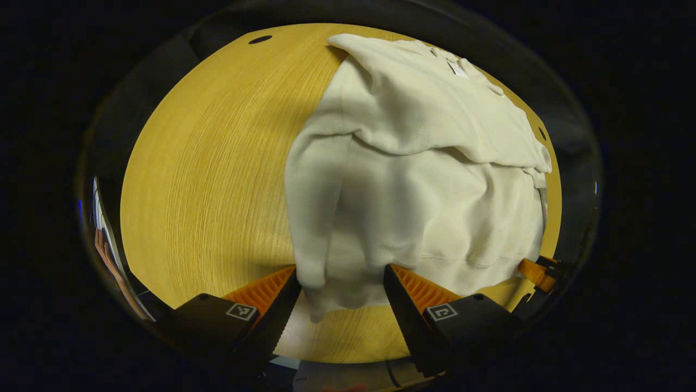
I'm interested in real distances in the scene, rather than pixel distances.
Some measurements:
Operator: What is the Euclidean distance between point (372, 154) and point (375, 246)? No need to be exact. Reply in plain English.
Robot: The real-world distance between point (372, 154) and point (375, 246) is approximately 9 cm.
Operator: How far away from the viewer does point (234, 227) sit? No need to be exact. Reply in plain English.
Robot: Point (234, 227) lies at roughly 15 cm from the camera.
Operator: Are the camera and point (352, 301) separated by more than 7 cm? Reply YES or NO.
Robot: YES
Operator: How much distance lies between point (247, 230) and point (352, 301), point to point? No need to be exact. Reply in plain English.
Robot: The segment joining point (247, 230) and point (352, 301) has a length of 13 cm.
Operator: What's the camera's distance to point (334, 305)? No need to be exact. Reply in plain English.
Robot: Along the camera's viewing axis, point (334, 305) is 15 cm out.
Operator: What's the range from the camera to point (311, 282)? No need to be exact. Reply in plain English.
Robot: In this image, the depth of point (311, 282) is roughly 13 cm.
